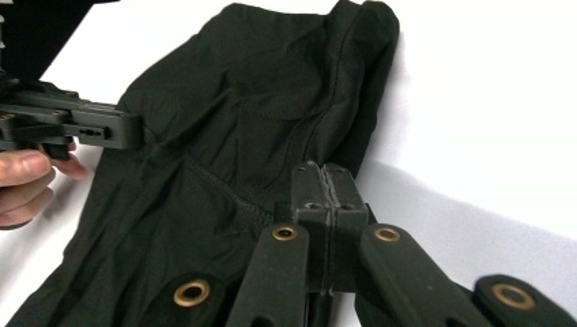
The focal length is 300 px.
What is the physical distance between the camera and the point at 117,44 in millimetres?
352

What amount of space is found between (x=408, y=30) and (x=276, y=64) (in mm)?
77

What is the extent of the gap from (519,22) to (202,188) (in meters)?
0.174

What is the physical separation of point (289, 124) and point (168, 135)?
0.088m

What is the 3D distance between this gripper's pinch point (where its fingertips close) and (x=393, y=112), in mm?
53

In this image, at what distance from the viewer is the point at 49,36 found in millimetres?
519

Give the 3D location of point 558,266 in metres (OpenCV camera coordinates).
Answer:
(0.078, 0.030, 0.085)

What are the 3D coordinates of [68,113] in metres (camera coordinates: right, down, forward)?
(-0.141, -0.032, 0.189)

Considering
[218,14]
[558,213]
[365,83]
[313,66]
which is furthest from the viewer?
[218,14]

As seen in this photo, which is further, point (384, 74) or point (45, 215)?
point (45, 215)

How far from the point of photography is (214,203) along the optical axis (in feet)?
0.554

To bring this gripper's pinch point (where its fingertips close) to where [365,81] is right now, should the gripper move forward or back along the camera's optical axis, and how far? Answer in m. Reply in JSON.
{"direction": "forward", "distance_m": 0.020}

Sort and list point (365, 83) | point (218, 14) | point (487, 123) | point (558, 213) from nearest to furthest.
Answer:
point (558, 213)
point (487, 123)
point (365, 83)
point (218, 14)

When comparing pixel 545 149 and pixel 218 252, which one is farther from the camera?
pixel 218 252

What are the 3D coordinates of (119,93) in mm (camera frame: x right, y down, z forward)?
(-168, -70, 293)

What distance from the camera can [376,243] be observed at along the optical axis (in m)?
0.066

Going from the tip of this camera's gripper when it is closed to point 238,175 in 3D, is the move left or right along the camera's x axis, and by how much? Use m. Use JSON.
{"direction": "left", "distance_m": 0.036}

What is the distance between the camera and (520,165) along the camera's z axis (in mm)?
100

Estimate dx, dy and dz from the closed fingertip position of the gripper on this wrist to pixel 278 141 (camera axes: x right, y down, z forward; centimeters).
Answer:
(-1.4, -1.9, 4.8)

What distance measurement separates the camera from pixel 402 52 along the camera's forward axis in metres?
0.138

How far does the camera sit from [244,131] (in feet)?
0.564

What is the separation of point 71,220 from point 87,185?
29 mm

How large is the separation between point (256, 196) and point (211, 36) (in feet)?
0.504

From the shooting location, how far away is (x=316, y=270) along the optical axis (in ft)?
0.263

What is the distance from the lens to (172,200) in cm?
18.3

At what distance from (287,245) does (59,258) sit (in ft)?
0.776

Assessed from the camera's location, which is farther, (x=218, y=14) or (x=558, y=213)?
(x=218, y=14)
